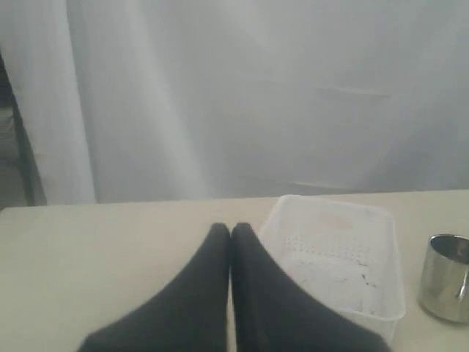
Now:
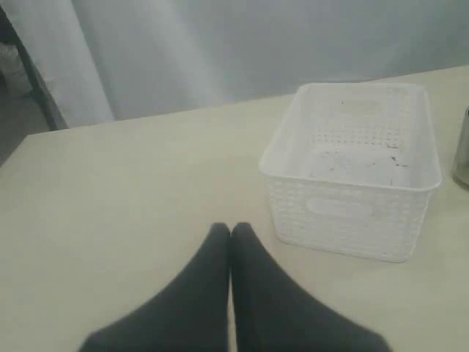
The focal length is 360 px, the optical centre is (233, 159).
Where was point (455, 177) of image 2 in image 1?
[421, 303]
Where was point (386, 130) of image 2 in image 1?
[358, 247]
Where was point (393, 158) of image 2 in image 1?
[364, 276]
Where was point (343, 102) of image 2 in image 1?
[319, 215]
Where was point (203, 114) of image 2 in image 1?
[185, 206]
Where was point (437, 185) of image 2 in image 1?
[403, 317]
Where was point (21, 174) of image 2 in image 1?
out of view
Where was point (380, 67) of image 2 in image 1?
[353, 180]
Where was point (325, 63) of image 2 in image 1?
[304, 170]
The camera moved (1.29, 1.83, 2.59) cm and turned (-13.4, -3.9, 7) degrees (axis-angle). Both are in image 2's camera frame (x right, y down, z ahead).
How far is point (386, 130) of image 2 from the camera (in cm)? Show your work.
In image 1: (358, 247)
Lens distortion: small
With the camera's turn undone = (358, 247) rotated by (13.4, 3.9, -7) degrees = (388, 145)
Parallax in y = 145 - 130 = 15 px
Pixels from centre = 145 - 159 = -14 px
Depth = (focal length × move down - pixels from centre × move ahead) / parallax = (360 × 1.83 - (-14) × 2.59) / 15 = (658.8 - (-36.26)) / 15 = 695.06 / 15 = 46.3 cm
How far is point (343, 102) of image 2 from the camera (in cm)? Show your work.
In image 1: (319, 215)
Lens distortion: small
With the camera's turn undone = (319, 215) rotated by (13.4, 3.9, -7) degrees = (346, 118)
Parallax in y = 118 - 102 = 16 px
Pixels from centre = 118 - 159 = -41 px
Depth = (focal length × move down - pixels from centre × move ahead) / parallax = (360 × 1.83 - (-41) × 2.59) / 16 = (658.8 - (-106.19)) / 16 = 764.99 / 16 = 47.8 cm
